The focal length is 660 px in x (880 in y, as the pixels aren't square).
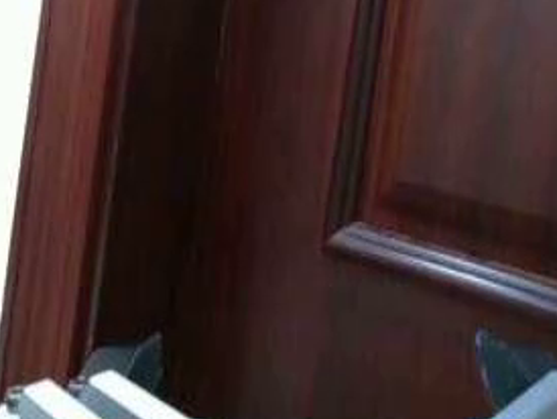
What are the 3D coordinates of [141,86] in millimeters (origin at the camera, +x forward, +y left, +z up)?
(483, 100, 68)

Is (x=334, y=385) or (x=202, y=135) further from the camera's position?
(x=202, y=135)

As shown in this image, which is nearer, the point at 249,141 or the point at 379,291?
the point at 379,291

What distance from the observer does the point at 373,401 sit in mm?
476

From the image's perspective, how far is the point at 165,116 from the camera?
50.7 centimetres

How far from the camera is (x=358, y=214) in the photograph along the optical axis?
0.487m

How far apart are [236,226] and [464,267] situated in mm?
182

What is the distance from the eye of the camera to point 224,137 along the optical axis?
540 mm

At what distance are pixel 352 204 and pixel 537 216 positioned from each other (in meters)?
0.129

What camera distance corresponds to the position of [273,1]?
1.708 feet

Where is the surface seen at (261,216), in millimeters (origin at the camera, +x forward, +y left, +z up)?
(524, 13, -3)

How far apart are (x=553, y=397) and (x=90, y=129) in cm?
37.6

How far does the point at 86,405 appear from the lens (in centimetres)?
15.9

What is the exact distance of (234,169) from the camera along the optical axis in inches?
21.10

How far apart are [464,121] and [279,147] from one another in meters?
0.144

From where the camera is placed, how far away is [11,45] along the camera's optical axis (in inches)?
21.14

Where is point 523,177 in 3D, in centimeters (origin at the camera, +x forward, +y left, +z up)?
(42.6, -15.8, 1.6)

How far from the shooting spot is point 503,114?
0.432m

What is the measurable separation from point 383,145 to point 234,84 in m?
0.133

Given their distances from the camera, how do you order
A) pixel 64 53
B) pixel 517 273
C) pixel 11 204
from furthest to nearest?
pixel 11 204 → pixel 64 53 → pixel 517 273

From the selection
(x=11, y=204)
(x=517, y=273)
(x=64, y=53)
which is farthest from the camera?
(x=11, y=204)

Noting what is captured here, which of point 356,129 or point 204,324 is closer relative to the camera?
point 356,129

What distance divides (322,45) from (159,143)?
13.6cm
